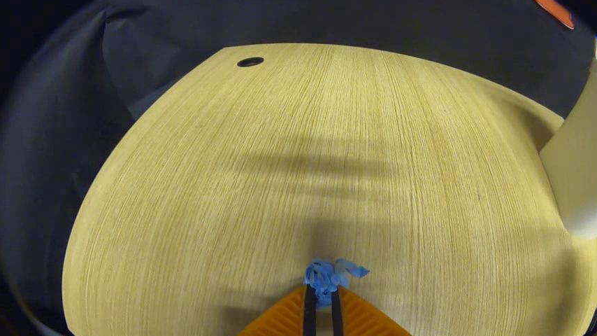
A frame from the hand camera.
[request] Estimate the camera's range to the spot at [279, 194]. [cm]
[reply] 20.7 centimeters.
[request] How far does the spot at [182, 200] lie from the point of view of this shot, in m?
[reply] That's 0.211 meters.
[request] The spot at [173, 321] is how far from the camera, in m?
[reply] Roughly 0.130 meters from the viewpoint.
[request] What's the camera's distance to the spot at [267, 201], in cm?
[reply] The depth is 20.3 centimeters.
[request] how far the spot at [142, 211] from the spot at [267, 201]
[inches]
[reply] Best guess: 5.9 inches.
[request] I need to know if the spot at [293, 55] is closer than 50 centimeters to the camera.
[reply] Yes
